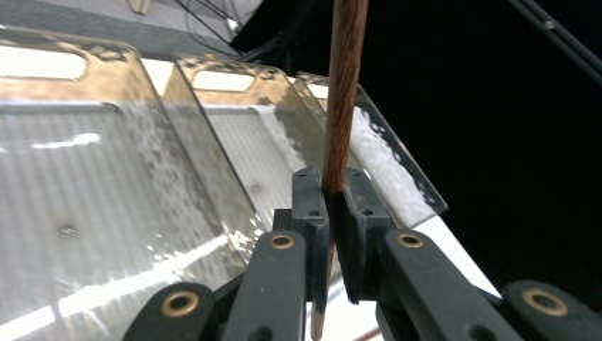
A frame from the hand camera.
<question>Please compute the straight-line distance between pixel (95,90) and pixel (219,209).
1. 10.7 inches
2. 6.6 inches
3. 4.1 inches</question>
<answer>2</answer>
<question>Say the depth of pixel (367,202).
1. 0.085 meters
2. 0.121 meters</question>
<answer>1</answer>
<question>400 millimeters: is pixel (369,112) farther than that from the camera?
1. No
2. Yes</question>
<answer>2</answer>
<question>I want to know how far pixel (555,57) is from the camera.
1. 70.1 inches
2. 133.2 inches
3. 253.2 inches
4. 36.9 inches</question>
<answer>4</answer>
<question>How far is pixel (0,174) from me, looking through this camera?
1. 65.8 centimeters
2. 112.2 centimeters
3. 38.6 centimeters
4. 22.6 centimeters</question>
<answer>4</answer>
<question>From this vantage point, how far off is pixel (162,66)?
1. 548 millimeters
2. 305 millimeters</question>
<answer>2</answer>
